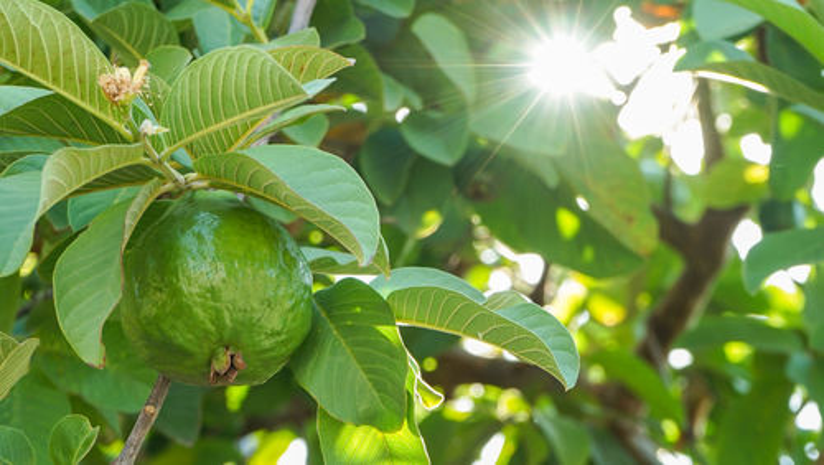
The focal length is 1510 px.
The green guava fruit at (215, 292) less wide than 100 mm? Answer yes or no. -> yes
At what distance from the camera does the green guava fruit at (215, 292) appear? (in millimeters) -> 588
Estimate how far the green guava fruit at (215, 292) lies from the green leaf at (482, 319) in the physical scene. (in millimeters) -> 106
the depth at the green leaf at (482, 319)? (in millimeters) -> 599
